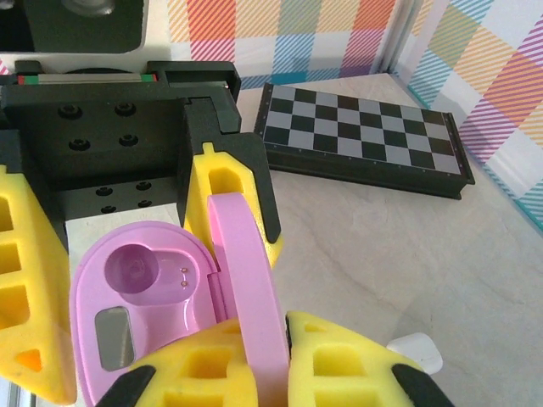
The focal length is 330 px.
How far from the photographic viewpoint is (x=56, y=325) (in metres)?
0.091

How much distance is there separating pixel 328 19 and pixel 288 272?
54.3 cm

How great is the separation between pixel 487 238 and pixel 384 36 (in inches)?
20.26

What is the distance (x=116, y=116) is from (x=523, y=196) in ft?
2.186

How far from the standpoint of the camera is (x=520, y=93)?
1.781 ft

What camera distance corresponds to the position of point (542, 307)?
0.445 metres

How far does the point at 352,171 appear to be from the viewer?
53.1 cm

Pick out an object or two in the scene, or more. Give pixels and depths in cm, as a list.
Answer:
- purple charging case (145, 297): 9.4 cm

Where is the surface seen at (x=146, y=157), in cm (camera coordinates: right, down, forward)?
(-5.2, -2.1, 14.4)

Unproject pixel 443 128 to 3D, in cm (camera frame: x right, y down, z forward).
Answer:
(31.5, -13.7, 59.4)

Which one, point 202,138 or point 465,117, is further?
point 465,117

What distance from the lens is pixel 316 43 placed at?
720mm

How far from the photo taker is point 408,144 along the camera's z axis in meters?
0.557

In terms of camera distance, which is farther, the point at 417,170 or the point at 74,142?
the point at 417,170

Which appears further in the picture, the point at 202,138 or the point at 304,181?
the point at 304,181

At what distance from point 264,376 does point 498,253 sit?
1.810 feet

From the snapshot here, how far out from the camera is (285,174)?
54.5cm

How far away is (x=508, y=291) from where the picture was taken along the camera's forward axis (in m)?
0.455
